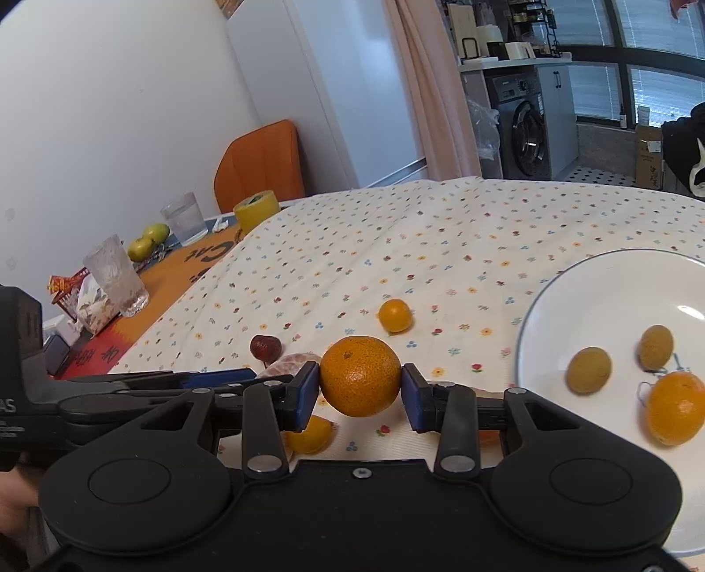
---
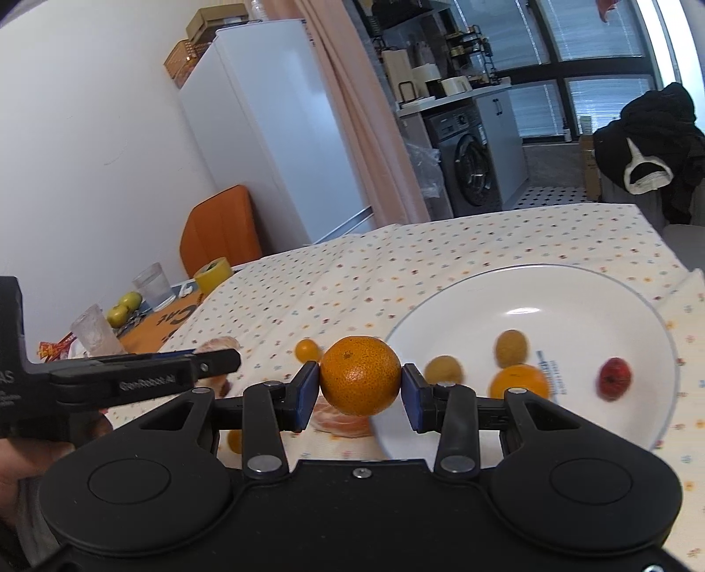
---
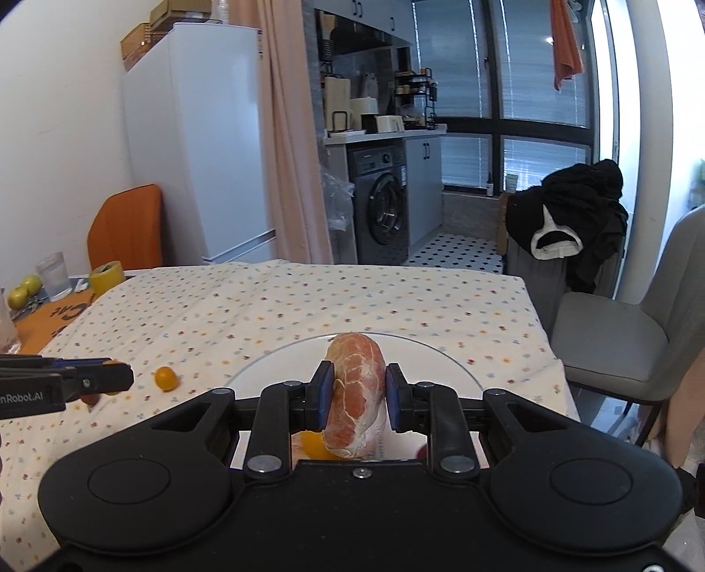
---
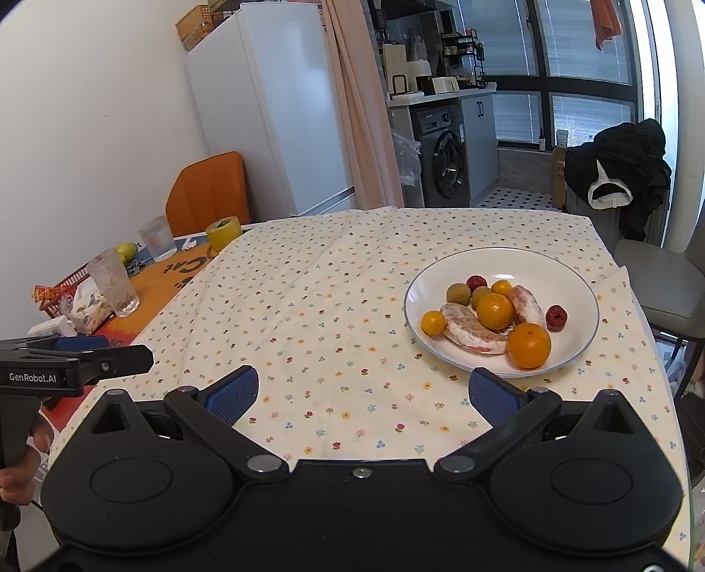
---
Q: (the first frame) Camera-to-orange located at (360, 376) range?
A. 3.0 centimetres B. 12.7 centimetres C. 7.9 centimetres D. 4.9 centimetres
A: B
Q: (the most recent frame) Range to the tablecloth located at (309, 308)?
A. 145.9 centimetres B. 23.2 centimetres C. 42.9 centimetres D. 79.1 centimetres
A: C
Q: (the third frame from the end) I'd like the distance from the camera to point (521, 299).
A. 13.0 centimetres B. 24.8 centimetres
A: B
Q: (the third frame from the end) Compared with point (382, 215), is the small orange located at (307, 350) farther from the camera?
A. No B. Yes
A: A
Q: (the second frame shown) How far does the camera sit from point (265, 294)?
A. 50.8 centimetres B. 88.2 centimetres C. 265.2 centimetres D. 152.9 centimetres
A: A
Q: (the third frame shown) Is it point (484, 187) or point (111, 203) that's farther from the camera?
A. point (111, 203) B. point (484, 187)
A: B
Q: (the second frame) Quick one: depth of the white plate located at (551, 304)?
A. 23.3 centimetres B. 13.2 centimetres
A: A
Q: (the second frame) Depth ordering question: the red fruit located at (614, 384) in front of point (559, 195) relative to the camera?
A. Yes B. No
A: A
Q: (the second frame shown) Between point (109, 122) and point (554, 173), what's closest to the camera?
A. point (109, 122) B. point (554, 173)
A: A
